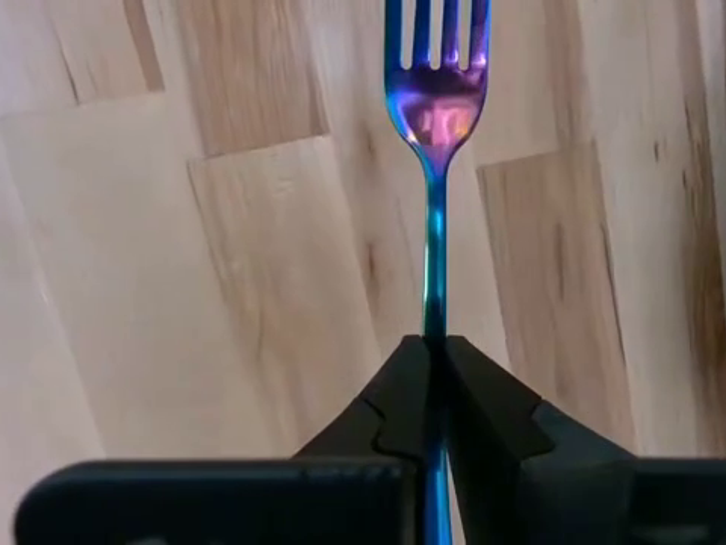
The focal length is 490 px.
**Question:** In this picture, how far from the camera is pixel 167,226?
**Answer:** Roughly 6.1 inches from the viewpoint.

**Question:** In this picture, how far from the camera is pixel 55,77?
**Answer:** Roughly 5.7 inches from the viewpoint.

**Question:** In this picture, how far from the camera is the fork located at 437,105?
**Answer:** Roughly 4.0 inches from the viewpoint.

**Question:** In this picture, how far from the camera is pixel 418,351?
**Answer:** Roughly 3.7 inches from the viewpoint.

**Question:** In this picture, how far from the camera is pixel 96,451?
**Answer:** Roughly 6.4 inches from the viewpoint.

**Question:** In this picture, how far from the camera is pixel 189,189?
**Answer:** Roughly 6.0 inches from the viewpoint.

